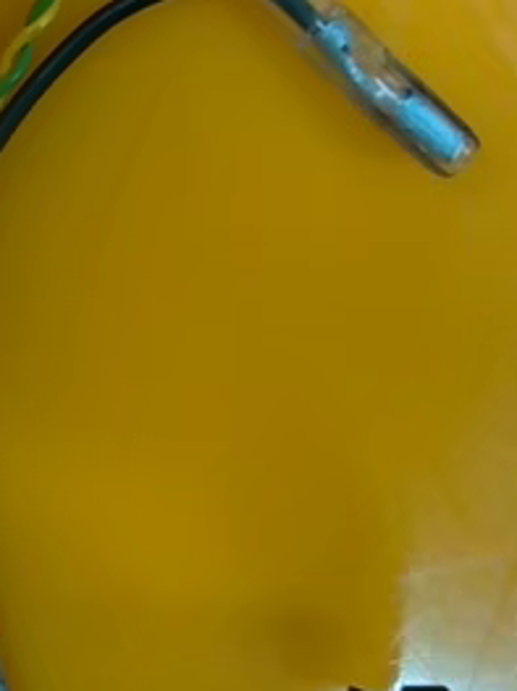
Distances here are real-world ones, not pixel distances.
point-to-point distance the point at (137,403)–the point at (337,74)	37 millimeters
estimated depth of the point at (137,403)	103 millimeters
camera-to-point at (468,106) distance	95 millimeters
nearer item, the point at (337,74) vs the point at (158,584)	the point at (337,74)
